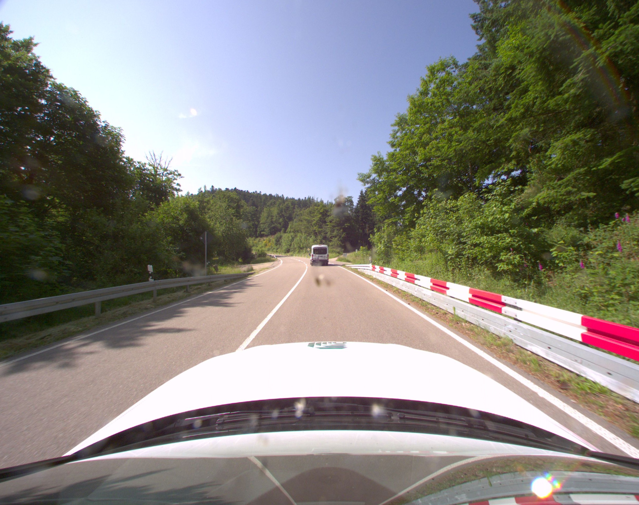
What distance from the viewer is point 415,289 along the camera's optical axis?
800cm

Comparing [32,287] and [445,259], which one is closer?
[32,287]

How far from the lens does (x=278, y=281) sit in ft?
42.9

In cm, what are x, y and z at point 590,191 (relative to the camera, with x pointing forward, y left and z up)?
(715, -797, 176)

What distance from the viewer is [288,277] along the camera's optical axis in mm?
15362

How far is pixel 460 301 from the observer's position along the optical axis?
6.43 m

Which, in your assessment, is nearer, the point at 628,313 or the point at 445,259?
the point at 628,313

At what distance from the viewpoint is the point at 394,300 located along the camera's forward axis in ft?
24.4

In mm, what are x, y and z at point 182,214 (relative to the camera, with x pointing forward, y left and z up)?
(24118, 14303, 3631)

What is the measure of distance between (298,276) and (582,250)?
12.9 m

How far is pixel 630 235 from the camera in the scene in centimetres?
541

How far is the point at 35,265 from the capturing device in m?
6.04

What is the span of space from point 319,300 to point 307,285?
3.62m

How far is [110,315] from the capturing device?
6627 millimetres

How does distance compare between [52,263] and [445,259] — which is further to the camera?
[445,259]

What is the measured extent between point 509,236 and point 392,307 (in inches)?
172

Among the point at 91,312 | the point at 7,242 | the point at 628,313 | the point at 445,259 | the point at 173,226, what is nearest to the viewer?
the point at 628,313

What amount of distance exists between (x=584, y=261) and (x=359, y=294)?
588 cm

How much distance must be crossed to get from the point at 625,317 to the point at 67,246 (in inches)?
516

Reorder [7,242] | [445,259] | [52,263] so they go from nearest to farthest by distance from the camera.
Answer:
[7,242]
[52,263]
[445,259]

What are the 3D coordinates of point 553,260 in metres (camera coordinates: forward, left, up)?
(5.99, -5.74, -0.24)

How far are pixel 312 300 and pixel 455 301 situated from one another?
3966mm

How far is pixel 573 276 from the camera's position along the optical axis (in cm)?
545
